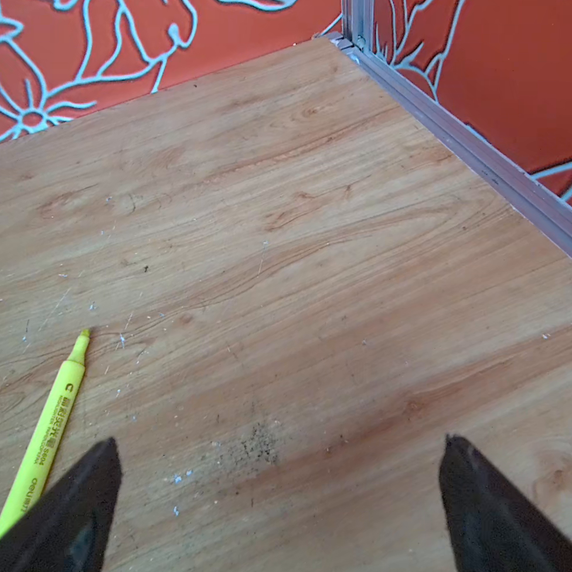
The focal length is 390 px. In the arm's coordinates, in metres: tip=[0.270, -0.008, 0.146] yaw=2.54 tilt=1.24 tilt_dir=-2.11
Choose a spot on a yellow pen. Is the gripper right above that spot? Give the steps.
Yellow pen: at (48, 428)
Where the gripper would land: (328, 548)
Gap right in the image ≈ -0.161 m
Gap up in the image ≈ 0.056 m
Image right, in the arm's axes = (cos(yaw), sin(yaw)) = (cos(2.54), sin(2.54)) = (-0.824, 0.566)
Image up, in the arm's axes = (-sin(yaw), cos(yaw)) = (-0.566, -0.824)
Move = gap right * image right + gap up * image up = -0.161 * (-0.824, 0.566) + 0.056 * (-0.566, -0.824) = (0.101, -0.137) m
Goal = tip + move = (0.270, -0.008) + (0.101, -0.137) = (0.371, -0.145) m
Distance to move = sqrt(0.101^2 + (-0.137)^2) = 0.170 m
Lined up (within 0.02 m)? 0.170 >= 0.02, so no
